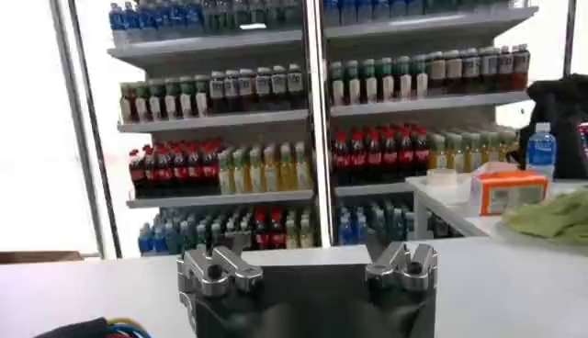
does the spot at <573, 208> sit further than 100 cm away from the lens No
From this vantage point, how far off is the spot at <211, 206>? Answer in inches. I'd estimate 65.4 in.
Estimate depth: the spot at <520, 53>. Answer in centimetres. That's 127.5 cm.
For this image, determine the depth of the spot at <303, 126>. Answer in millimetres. Approximately 1688 mm.
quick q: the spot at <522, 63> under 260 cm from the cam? Yes
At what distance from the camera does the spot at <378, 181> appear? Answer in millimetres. About 1372 mm from the camera.
